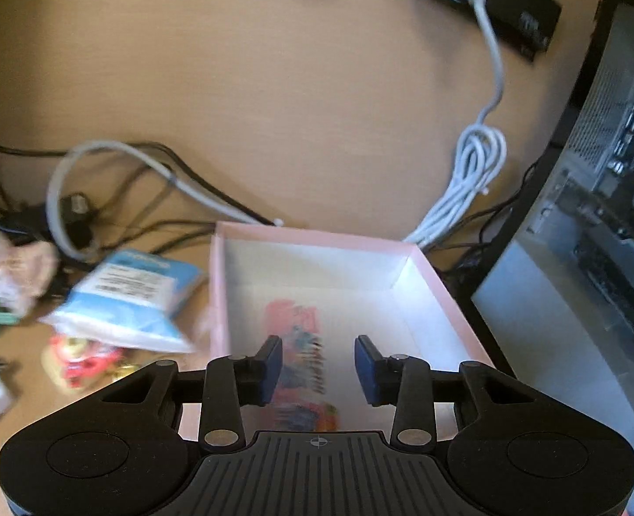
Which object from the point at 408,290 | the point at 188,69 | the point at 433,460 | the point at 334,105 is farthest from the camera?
the point at 408,290

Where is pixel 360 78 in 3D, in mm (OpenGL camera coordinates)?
(39, 163, -266)

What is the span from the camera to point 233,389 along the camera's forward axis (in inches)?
3.19

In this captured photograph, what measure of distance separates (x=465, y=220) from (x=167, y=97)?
336 millimetres

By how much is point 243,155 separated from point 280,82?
0.08m

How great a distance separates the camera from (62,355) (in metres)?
0.17

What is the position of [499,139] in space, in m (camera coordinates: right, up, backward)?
(0.181, 0.118, -0.277)

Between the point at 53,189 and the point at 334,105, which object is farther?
the point at 334,105

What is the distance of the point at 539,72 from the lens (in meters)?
0.27

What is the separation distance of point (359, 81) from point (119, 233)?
27.8 centimetres

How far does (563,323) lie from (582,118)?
19.2 cm

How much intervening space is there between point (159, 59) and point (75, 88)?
89 mm

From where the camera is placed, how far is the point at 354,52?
0.25m

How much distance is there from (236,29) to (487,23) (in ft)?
0.66

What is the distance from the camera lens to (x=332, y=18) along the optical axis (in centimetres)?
22.7

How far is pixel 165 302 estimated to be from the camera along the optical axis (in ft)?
0.65

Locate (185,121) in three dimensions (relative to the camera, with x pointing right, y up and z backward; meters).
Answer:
(-0.118, 0.123, -0.263)

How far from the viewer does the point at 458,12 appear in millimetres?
226

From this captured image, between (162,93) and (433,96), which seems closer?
(162,93)

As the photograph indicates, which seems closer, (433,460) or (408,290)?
(433,460)

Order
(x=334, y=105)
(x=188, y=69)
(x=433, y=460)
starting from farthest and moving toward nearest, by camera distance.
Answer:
(x=334, y=105), (x=188, y=69), (x=433, y=460)

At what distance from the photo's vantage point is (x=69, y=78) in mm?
203

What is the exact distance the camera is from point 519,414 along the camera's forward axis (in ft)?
0.20
